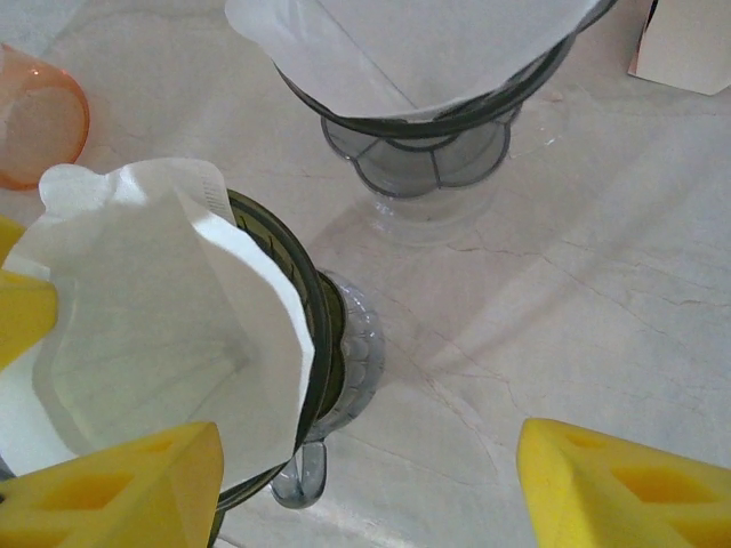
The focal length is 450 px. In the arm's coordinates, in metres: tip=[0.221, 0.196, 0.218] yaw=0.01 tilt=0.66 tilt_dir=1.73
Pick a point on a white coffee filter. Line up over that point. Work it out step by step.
White coffee filter: at (149, 319)
Where the gripper would land: (401, 389)
Gap right in the image ≈ -0.090 m
Gap up in the image ≈ 0.034 m
Image right, in the arm's axes = (cos(yaw), sin(yaw)) = (cos(0.01), sin(0.01)) = (1.000, 0.010)
Image up, in the arm's axes = (-sin(yaw), cos(yaw)) = (-0.010, 1.000)
Move = gap right × image right + gap up × image up = -0.090 × (1.000, 0.010) + 0.034 × (-0.010, 1.000) = (-0.090, 0.033) m
New position = tip + move = (0.221, 0.196) + (-0.090, 0.033) = (0.131, 0.229) m
Length of the move = √((-0.090)² + 0.033²) = 0.096 m
Lined up to begin with (within 0.02 m)? 0.096 ≥ 0.02, so no
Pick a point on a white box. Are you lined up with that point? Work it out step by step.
White box: at (685, 46)
Where the gripper would land: (401, 389)
Gap right in the image ≈ 0.178 m
Gap up in the image ≈ 0.202 m
Image right, in the arm's axes = (cos(yaw), sin(yaw)) = (cos(0.01), sin(0.01)) = (1.000, 0.010)
Image up, in the arm's axes = (-sin(yaw), cos(yaw)) = (-0.010, 1.000)
Move = gap right × image right + gap up × image up = 0.178 × (1.000, 0.010) + 0.202 × (-0.010, 1.000) = (0.176, 0.204) m
New position = tip + move = (0.221, 0.196) + (0.176, 0.204) = (0.397, 0.400) m
Length of the move = √(0.176² + 0.204²) = 0.269 m
Lined up (within 0.02 m)? 0.269 ≥ 0.02, so no
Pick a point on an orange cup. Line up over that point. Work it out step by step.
Orange cup: at (34, 114)
Where the gripper would land: (401, 389)
Gap right in the image ≈ -0.296 m
Gap up in the image ≈ 0.220 m
Image right, in the arm's axes = (cos(yaw), sin(yaw)) = (cos(0.01), sin(0.01)) = (1.000, 0.010)
Image up, in the arm's axes = (-sin(yaw), cos(yaw)) = (-0.010, 1.000)
Move = gap right × image right + gap up × image up = -0.296 × (1.000, 0.010) + 0.220 × (-0.010, 1.000) = (-0.298, 0.217) m
New position = tip + move = (0.221, 0.196) + (-0.298, 0.217) = (-0.077, 0.413) m
Length of the move = √((-0.298)² + 0.217²) = 0.369 m
Lined up to begin with (within 0.02 m)? 0.369 ≥ 0.02, so no
